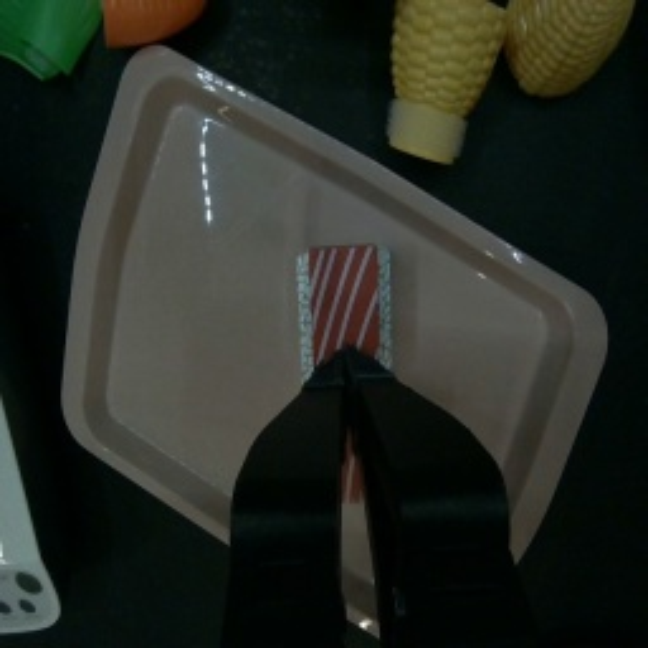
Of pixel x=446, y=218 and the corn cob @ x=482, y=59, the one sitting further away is pixel x=446, y=218.
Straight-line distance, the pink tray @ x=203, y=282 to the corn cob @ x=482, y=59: 5.0 inches.
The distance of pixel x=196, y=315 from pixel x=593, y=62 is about 6.6 inches.
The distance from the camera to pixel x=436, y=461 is 3.1 inches.
